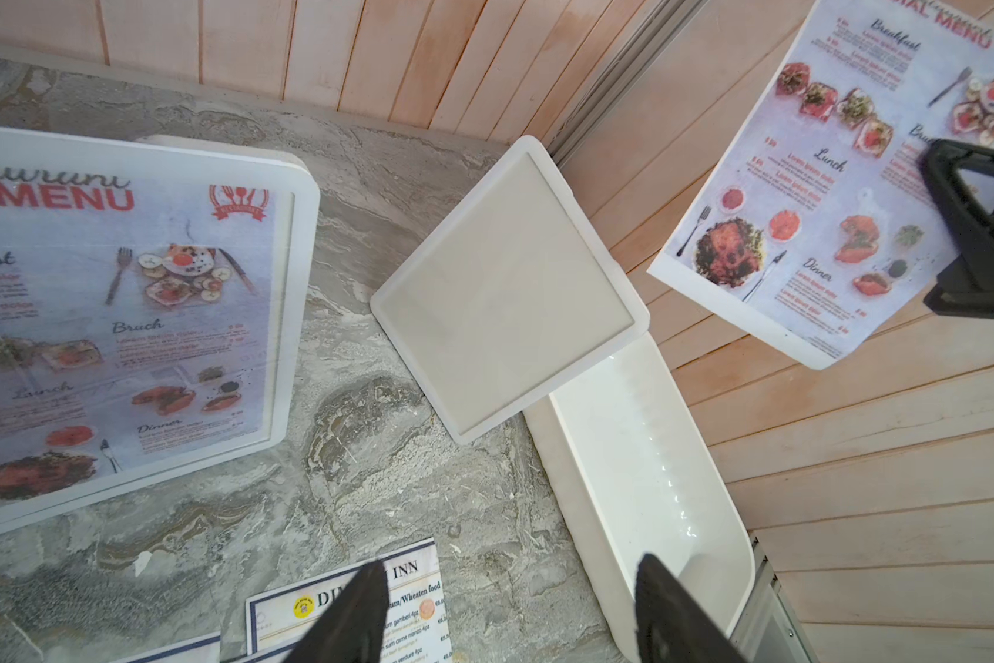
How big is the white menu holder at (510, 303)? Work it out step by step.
Real size ≈ 16.1 cm
Edge pixels: (448, 214), (558, 387)
Size in pixels = √((558 − 448)² + (387 − 214)²) = 205 px
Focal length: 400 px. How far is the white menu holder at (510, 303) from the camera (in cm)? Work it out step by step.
Depth = focal length × real size / size in pixels = 400 × 16.1 / 205 = 31.4 cm
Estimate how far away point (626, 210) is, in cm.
69.8
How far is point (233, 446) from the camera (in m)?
0.27
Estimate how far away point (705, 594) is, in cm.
47.1
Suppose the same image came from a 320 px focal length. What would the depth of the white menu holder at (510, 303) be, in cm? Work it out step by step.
Depth = focal length × real size / size in pixels = 320 × 16.1 / 205 = 25.1 cm
